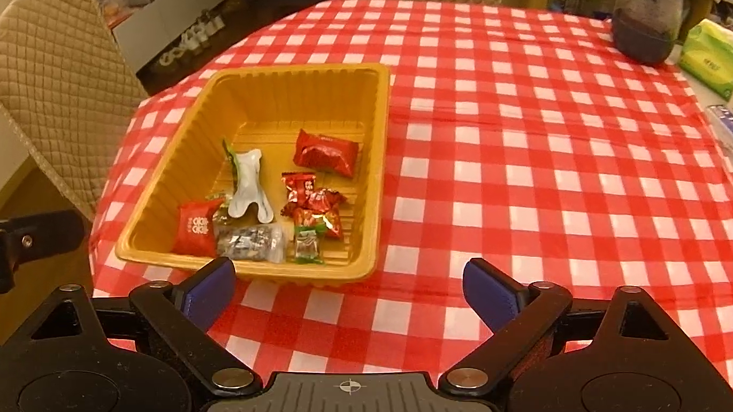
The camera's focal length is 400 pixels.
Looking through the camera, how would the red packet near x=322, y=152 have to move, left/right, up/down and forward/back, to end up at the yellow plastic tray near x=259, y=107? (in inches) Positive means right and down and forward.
-3.3, -2.4, 3.3
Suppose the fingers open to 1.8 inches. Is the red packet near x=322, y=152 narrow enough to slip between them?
yep
